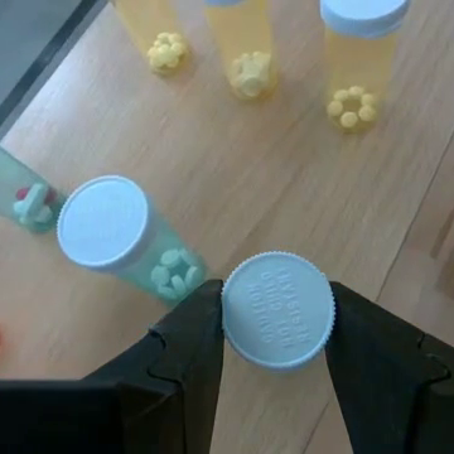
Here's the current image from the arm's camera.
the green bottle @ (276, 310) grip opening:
2.4cm
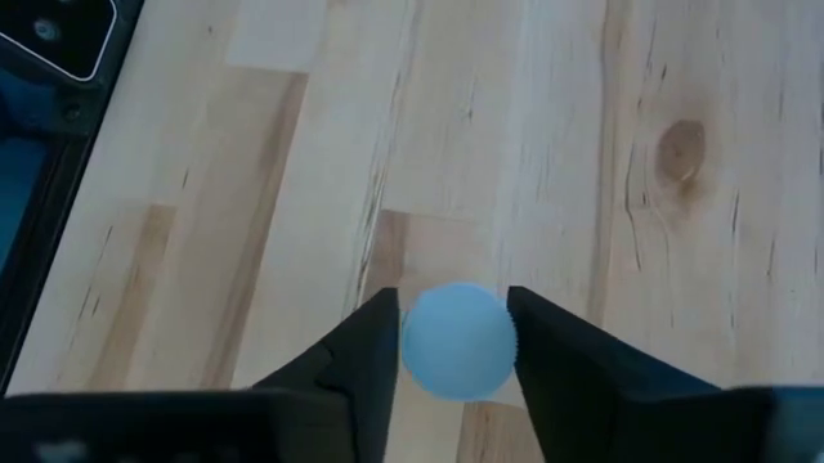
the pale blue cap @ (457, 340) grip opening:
2.5cm
